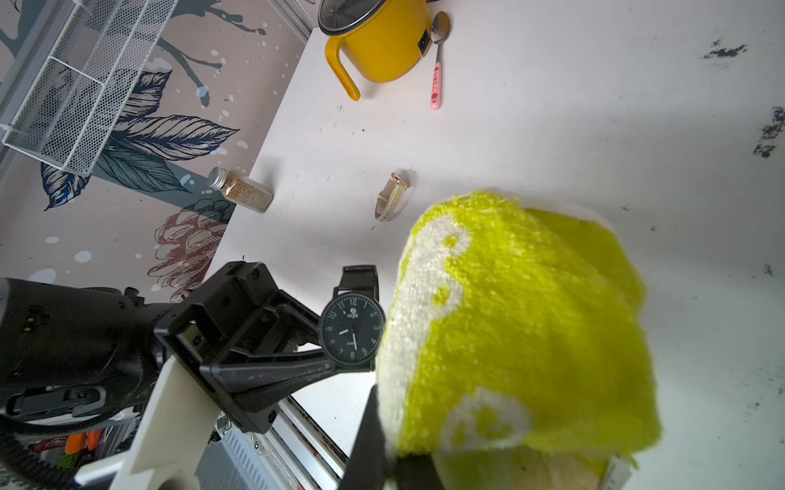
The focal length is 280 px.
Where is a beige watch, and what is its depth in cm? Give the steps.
Position in the image: (388, 199)
Edge pixels: (377, 219), (401, 177)
Span in pixels = sqrt((401 - 377)**2 + (219 - 177)**2) = 48 px
Real span ~ 7.1 cm
Distance from the camera = focal length * real span / span in pixels = 280 * 7.1 / 48 = 41.4 cm
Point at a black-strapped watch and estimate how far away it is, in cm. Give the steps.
Position in the image: (353, 315)
Edge pixels: (341, 365), (367, 265)
Span in pixels = sqrt((367 - 341)**2 + (365 - 265)**2) = 103 px
Real span ~ 6.2 cm
Distance from the camera = focal length * real span / span in pixels = 280 * 6.2 / 103 = 16.9 cm
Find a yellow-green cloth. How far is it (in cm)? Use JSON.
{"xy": [530, 279], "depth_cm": 7.4}
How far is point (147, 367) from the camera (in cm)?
21.0
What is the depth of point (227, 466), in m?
0.475
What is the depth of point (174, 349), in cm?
16.4
